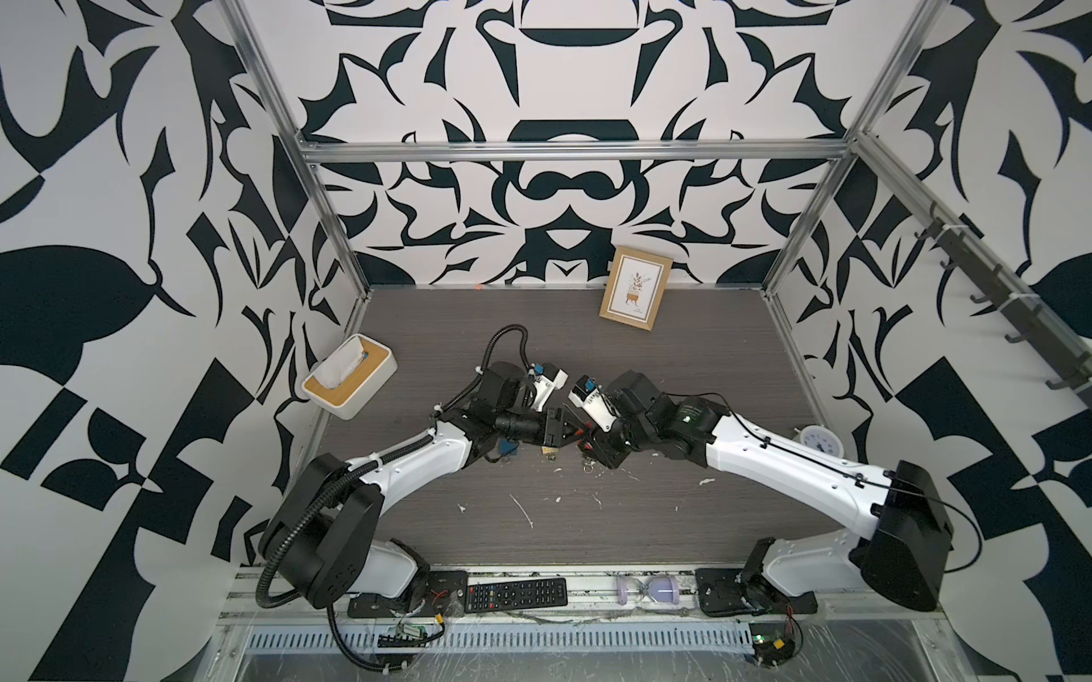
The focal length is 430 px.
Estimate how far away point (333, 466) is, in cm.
46.1
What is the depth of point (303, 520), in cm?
39.7
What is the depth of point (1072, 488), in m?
0.558
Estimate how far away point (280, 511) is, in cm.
45.0
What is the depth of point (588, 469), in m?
0.902
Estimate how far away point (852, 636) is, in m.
0.721
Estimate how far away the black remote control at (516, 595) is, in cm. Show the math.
Edges: (465, 599), (566, 591)
Real size ≈ 17.4 cm
Size in pixels = √((566 − 465)² + (599 − 591)²) = 101 px
Depth = focal length × real size ÷ size in pixels = 430 × 17.4 ÷ 101 = 74.1 cm
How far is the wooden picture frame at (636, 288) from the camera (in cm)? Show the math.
Edges: (627, 325), (645, 251)
Real size ≈ 20.1 cm
Size in pixels = √((645 − 627)² + (325 − 251)²) = 76 px
Depth = focal length × real size ÷ size in pixels = 430 × 20.1 ÷ 76 = 113.7 cm
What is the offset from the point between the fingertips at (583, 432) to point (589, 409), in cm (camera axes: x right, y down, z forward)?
0.4, -5.7, -8.3
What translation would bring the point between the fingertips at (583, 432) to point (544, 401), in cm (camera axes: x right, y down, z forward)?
-7.1, -6.4, -4.7
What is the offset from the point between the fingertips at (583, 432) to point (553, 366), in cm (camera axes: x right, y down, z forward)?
-5.6, -12.2, 0.0
